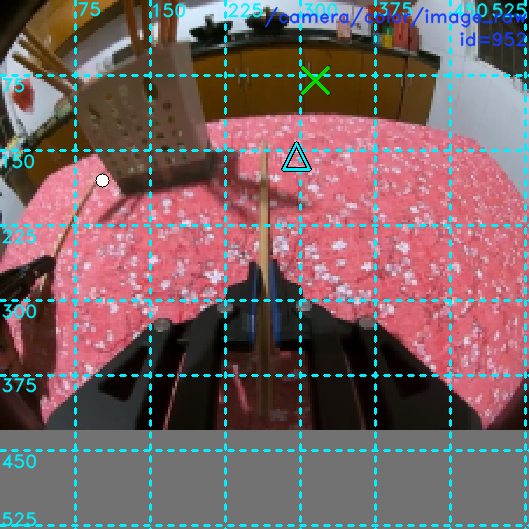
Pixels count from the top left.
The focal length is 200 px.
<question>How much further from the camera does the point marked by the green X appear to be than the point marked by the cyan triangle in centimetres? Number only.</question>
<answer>85.0</answer>
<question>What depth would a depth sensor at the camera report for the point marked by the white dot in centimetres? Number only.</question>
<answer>24.4</answer>
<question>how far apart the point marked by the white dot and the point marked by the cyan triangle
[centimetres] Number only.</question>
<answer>29.2</answer>
